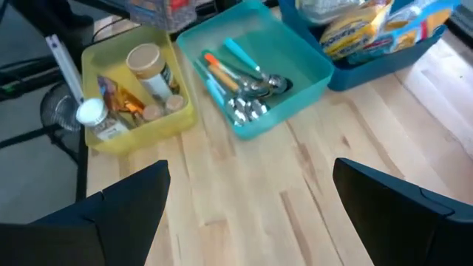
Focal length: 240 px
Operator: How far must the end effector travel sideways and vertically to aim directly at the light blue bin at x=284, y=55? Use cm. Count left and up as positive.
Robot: (-9.0, 2.9)
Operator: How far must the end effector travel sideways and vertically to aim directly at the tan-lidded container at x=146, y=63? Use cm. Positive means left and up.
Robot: (15.1, 2.2)
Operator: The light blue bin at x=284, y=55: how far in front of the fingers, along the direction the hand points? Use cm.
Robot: 40.9
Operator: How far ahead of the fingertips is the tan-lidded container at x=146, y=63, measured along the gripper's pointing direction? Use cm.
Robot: 30.2
